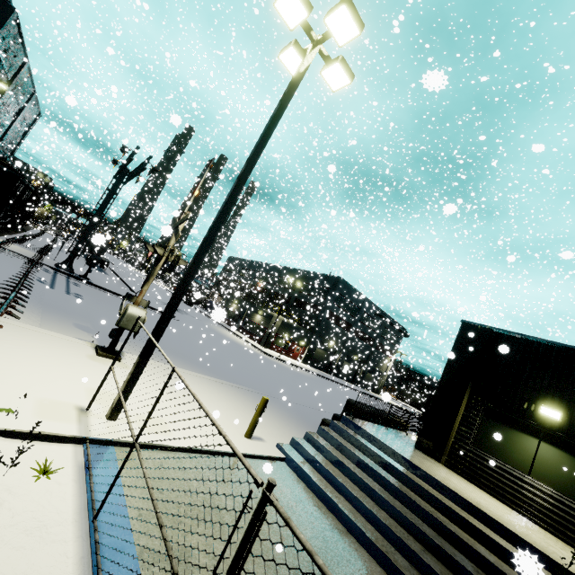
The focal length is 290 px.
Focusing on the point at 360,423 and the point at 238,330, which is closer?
the point at 360,423

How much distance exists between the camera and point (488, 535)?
6.07 m

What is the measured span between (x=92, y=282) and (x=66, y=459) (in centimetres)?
2116

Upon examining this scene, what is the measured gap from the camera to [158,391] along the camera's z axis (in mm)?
8148

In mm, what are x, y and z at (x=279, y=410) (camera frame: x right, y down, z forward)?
(-327, 5249, 12305)

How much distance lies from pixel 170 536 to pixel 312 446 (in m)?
5.43

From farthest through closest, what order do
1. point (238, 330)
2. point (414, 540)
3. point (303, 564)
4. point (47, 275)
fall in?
point (238, 330) > point (47, 275) > point (414, 540) > point (303, 564)

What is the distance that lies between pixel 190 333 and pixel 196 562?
19.7 metres

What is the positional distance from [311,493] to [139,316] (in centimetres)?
574

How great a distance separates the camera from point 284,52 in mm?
7660

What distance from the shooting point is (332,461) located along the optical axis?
26.3 ft

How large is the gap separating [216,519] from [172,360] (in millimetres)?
9193

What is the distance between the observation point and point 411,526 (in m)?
6.22

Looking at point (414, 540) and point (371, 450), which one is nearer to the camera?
point (414, 540)

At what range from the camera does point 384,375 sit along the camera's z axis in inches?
2335

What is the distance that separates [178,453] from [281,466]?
9.66ft

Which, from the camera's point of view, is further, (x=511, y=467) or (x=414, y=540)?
(x=511, y=467)

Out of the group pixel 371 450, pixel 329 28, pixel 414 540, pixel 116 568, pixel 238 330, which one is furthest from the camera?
pixel 238 330

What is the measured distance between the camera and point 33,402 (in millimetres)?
5105

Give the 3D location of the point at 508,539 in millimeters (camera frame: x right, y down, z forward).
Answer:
(4756, 5434, 6199)

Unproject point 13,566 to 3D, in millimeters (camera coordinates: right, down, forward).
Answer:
(-2676, 2729, 2812)

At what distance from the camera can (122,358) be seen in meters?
9.38

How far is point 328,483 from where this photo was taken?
7.29 metres
